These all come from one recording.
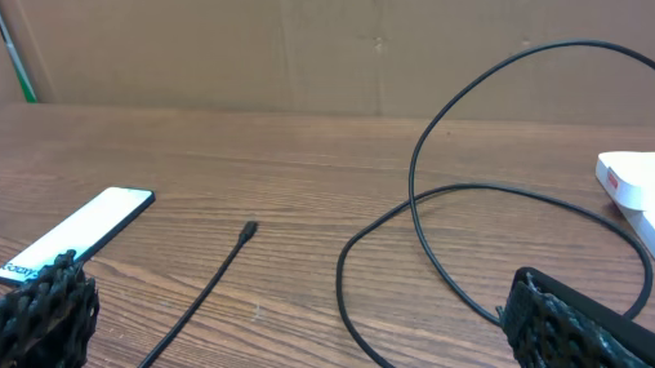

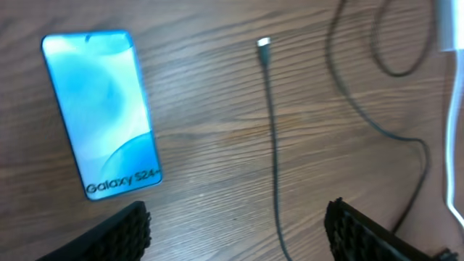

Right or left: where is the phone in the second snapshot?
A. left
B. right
A
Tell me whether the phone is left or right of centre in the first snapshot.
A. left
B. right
A
